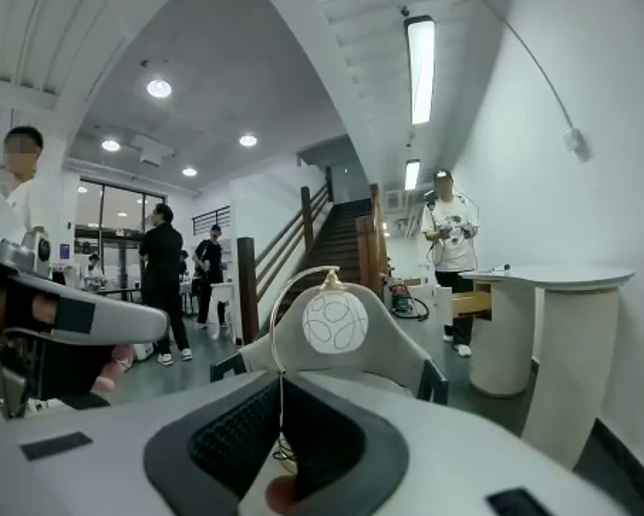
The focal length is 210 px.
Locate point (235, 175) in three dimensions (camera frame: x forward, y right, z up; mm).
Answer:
(6071, -2601, 2591)

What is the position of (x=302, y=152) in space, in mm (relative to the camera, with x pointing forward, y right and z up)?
(5684, -484, 2932)

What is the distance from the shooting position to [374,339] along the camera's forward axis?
1.934 feet

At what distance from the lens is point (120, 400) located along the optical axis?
914 millimetres

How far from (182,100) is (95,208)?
13.407 ft

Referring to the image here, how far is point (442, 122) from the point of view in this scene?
2442 mm

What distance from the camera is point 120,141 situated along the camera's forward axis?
3452 millimetres

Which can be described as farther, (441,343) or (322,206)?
(322,206)

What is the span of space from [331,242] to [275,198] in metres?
1.400

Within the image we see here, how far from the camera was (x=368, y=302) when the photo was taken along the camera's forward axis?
634 millimetres

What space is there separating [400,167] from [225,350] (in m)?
3.875

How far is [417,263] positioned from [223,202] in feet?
19.653

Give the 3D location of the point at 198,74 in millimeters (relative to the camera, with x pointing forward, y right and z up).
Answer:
(2673, -1955, 3209)

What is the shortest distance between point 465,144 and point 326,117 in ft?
10.760

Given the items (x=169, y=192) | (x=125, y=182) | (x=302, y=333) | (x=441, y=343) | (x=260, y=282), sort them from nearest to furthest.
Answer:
1. (x=302, y=333)
2. (x=441, y=343)
3. (x=260, y=282)
4. (x=125, y=182)
5. (x=169, y=192)

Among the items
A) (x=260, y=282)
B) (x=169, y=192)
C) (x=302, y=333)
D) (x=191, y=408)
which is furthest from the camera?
(x=169, y=192)

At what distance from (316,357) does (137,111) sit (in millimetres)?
5421

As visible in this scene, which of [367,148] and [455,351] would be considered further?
[367,148]

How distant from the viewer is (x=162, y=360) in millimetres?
1565

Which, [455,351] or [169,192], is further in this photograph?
[169,192]

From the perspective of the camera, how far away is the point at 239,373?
1.616 feet

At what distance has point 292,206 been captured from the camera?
3731 millimetres

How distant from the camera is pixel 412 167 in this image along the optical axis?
2.985m
